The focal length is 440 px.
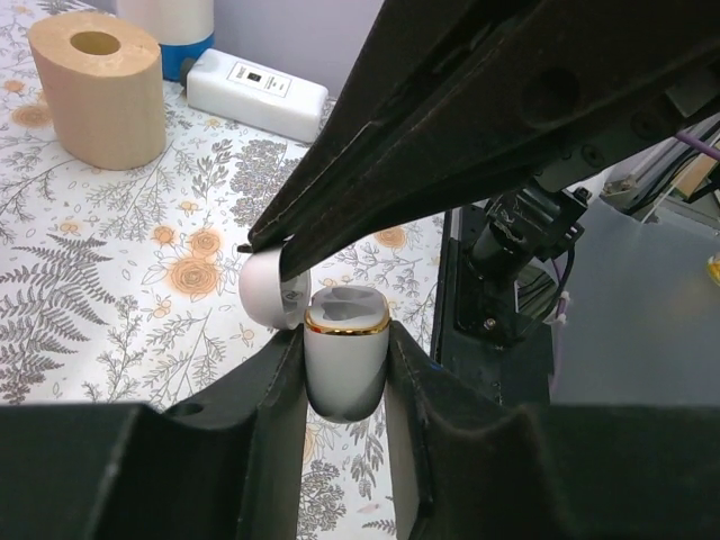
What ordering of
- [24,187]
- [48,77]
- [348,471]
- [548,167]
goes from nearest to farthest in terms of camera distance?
[548,167] < [348,471] < [48,77] < [24,187]

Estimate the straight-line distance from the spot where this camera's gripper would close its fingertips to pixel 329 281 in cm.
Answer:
29.9

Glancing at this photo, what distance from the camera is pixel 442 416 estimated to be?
6.8 cm

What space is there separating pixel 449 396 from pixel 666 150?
2.437 ft

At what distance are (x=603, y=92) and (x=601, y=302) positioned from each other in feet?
1.847

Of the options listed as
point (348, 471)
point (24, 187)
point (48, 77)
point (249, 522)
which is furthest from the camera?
point (24, 187)

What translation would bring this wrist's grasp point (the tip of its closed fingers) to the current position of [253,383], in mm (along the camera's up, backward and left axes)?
(-4, 60, 18)

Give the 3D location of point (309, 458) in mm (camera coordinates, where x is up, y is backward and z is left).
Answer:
(-143, -340, 32)

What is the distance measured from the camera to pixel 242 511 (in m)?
0.067

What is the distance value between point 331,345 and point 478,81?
0.066 metres

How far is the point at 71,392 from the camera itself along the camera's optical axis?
1.051 ft

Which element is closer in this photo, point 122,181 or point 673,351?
point 122,181

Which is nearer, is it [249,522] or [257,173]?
[249,522]

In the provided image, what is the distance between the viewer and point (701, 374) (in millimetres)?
525

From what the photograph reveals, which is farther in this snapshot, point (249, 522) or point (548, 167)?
point (548, 167)

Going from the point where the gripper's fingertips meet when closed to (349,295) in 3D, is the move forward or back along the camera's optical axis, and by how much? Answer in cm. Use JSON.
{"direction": "back", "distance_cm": 2.3}

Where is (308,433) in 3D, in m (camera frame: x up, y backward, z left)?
(-0.127, -0.352, 0.034)

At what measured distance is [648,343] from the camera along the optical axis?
0.530 meters

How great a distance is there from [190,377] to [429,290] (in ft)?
0.838

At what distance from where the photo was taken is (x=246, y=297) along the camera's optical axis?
0.111 metres

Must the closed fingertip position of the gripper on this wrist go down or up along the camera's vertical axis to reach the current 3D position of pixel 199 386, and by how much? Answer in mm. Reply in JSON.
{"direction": "down", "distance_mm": 71}

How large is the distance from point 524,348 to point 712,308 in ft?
1.150

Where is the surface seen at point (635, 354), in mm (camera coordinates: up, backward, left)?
(-95, -512, -333)

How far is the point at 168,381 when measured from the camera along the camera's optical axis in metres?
0.344

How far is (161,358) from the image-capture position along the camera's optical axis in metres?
0.353

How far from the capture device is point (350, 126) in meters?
0.091

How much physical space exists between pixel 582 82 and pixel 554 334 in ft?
1.575
